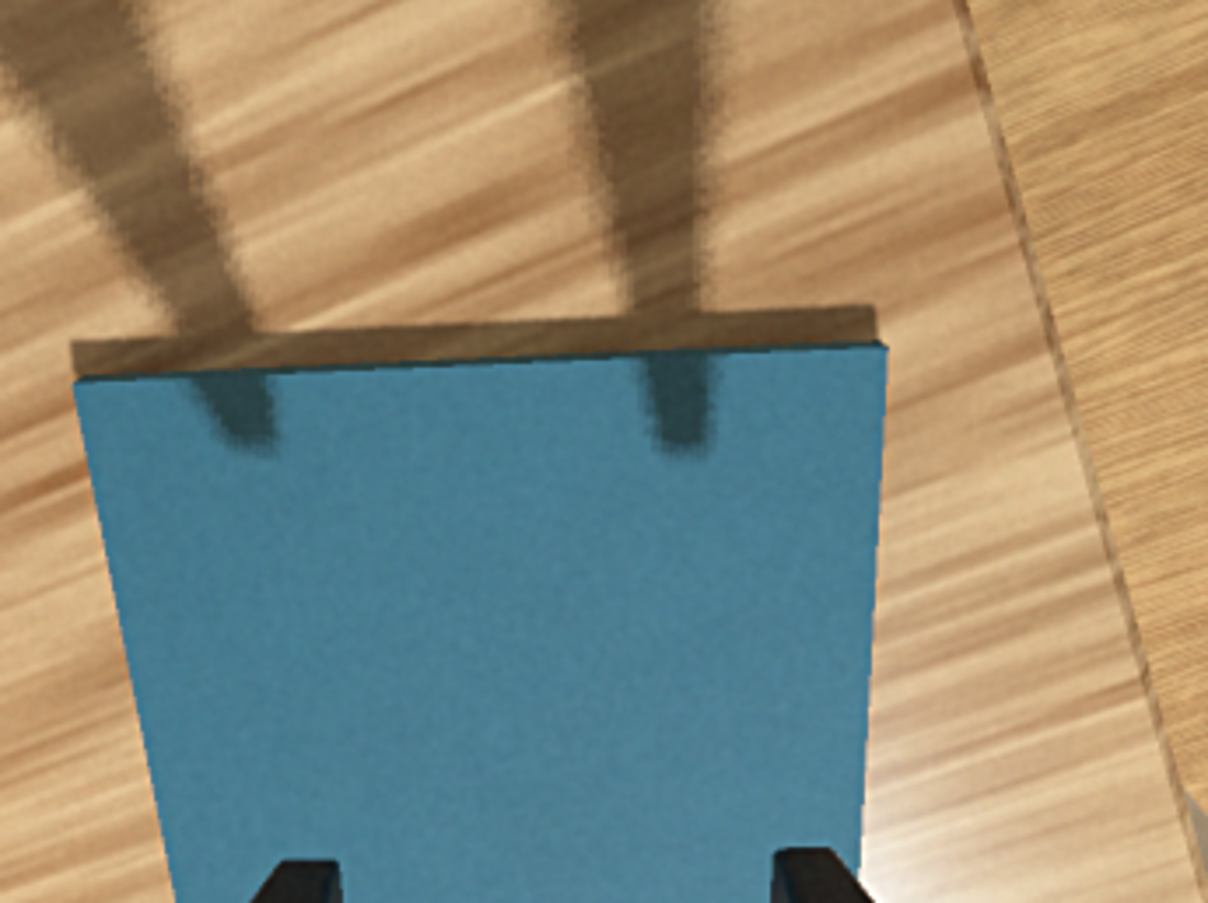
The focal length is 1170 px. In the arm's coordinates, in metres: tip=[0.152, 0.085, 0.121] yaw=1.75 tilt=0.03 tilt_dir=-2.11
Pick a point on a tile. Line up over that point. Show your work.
Tile: pixel (502, 652)
Going straight down, the gripper lands at: (560, 704)
Offset right in the image ~ -0.007 m
Offset up in the image ~ 0.007 m
Image right, in the arm's axes = (cos(yaw), sin(yaw)) = (cos(1.75), sin(1.75)) = (-0.178, 0.984)
Image up, in the arm's axes = (-sin(yaw), cos(yaw)) = (-0.984, -0.178)
Move = offset right * image right + offset up * image up = -0.007 * (-0.178, 0.984) + 0.007 * (-0.984, -0.178) = (-0.006, -0.008) m
Goal = tip + move = (0.152, 0.085) + (-0.006, -0.008) = (0.146, 0.077) m
Distance to move = sqrt((-0.006)**2 + (-0.008)**2) = 0.010 m
Lined up already (within 0.02 m)? 0.010 < 0.02, so yes
